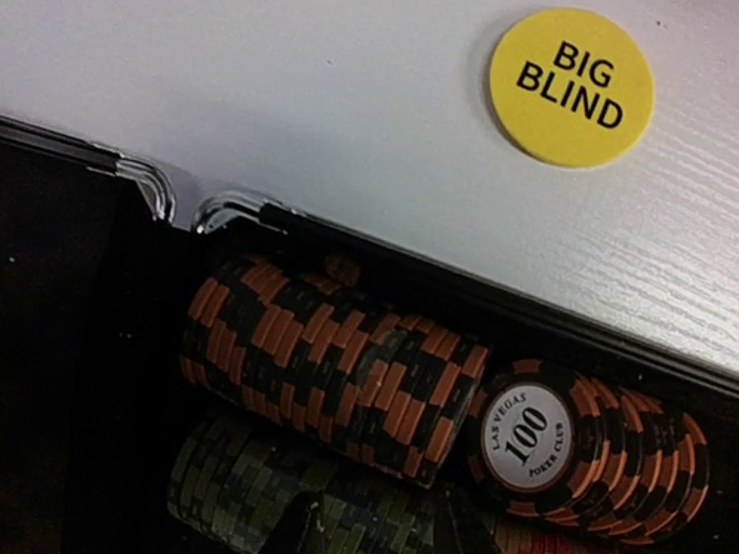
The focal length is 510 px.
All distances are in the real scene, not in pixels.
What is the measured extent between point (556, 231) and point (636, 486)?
0.243 feet

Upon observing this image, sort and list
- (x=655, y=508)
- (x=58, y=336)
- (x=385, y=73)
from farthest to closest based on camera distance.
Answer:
(x=385, y=73) > (x=58, y=336) > (x=655, y=508)

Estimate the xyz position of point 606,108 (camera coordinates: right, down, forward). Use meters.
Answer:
(0.068, -0.048, 0.129)

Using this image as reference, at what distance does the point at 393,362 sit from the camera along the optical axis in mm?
106

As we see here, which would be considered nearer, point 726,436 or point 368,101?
point 726,436

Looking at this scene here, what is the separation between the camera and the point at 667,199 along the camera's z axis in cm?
13.0

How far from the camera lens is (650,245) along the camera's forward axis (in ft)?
0.435

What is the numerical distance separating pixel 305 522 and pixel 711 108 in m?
0.156

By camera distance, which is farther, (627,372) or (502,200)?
(502,200)

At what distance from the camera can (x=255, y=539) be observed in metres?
0.113

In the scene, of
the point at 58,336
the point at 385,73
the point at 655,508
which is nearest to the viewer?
the point at 655,508

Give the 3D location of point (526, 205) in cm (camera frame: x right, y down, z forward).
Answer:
(4.6, -2.1, 14.1)

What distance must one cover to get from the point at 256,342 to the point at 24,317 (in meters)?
0.069

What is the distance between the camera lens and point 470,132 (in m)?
0.143

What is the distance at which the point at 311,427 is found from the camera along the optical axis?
4.37 inches

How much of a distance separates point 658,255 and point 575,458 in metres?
0.067

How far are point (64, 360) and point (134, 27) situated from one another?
0.130 metres

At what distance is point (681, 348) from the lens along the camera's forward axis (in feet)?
0.432

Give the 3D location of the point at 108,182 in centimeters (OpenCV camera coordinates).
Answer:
(-6.6, -2.3, 11.5)

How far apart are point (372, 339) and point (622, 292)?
7.9 centimetres

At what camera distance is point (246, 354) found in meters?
0.110

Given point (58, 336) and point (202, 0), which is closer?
point (58, 336)

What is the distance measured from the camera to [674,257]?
5.15 inches
